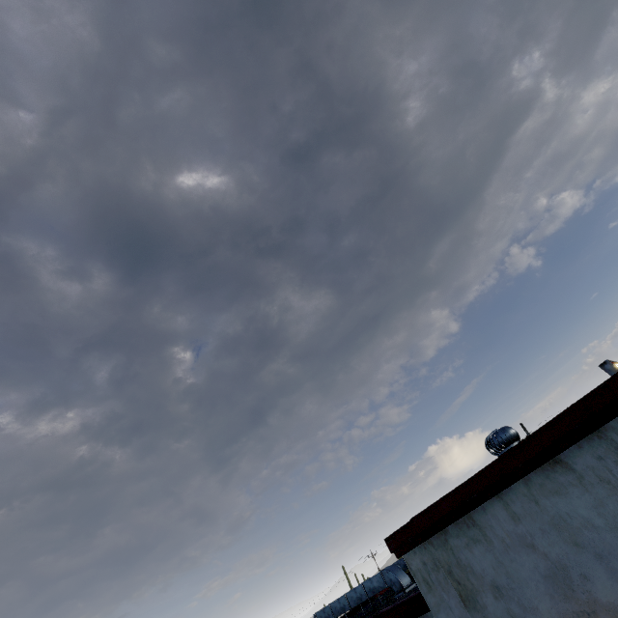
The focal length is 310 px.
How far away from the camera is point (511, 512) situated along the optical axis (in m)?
3.35

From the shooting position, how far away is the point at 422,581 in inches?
156

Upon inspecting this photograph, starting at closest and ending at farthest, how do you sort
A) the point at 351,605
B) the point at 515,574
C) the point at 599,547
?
1. the point at 599,547
2. the point at 515,574
3. the point at 351,605

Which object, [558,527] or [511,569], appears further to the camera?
[511,569]

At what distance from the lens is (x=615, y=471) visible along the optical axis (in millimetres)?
2797

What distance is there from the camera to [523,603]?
10.4 ft

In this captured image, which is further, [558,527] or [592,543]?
[558,527]

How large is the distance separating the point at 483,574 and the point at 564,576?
32.2 inches

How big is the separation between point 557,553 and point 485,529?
0.66 metres

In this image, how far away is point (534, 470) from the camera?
3244mm

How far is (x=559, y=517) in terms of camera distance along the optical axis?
3.04 metres

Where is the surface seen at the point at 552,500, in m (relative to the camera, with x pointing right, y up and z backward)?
(2.45, -1.92, -3.10)

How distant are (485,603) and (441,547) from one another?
60 centimetres

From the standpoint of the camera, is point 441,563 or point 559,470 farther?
point 441,563

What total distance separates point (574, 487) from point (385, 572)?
893 cm

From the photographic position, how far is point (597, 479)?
2.88 metres

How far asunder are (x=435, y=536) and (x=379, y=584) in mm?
7864

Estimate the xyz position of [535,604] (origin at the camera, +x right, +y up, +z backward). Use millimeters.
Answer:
(2267, -2963, -3094)

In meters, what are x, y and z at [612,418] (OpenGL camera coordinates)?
(2.77, -1.00, -2.82)

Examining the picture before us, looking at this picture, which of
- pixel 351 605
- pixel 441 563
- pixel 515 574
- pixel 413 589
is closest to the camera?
pixel 515 574

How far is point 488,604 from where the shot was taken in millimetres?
3395

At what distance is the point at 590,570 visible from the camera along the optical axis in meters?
2.83

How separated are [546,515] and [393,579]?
8.45 m
